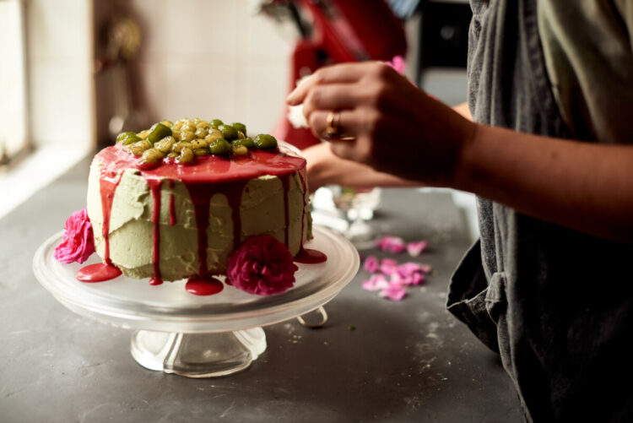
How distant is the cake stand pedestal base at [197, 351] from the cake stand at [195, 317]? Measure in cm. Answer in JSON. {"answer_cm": 12.0}
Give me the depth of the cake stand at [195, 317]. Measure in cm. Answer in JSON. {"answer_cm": 84.9}
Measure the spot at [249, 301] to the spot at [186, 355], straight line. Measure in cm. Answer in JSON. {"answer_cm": 12.1}
